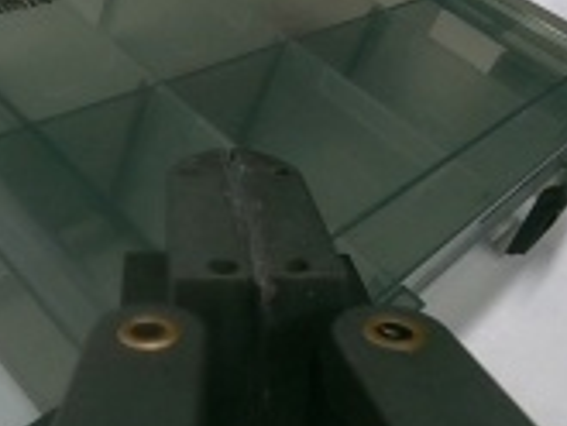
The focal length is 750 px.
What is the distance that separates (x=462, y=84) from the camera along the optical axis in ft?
0.691

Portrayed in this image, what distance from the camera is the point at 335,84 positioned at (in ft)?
0.604

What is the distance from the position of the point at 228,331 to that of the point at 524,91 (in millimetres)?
156

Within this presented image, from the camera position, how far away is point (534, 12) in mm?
244

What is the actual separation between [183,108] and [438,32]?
10.7 cm

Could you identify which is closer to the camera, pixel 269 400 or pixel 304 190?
pixel 269 400

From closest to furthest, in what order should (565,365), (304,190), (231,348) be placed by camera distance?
(231,348)
(304,190)
(565,365)

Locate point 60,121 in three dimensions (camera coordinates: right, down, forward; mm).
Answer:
(-43, -17, 138)

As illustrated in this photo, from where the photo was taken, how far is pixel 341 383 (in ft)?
0.235

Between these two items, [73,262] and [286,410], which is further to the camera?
[73,262]

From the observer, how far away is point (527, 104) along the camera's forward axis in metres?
0.206

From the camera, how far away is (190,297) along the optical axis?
80 millimetres

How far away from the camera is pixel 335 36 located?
0.683ft

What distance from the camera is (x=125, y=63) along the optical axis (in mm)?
158

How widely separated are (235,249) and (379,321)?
0.019 metres

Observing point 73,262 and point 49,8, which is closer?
point 73,262

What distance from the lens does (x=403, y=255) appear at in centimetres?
13.5

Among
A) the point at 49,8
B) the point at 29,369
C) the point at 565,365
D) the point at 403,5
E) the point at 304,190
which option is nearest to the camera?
the point at 304,190

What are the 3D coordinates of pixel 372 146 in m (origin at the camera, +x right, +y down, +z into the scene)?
(0.019, -0.015, 0.174)

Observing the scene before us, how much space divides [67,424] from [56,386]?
2.86 inches

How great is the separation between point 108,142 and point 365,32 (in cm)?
10.5

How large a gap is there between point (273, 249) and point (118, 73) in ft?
0.275

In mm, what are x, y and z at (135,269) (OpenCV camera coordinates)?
(-18, 7, 91)
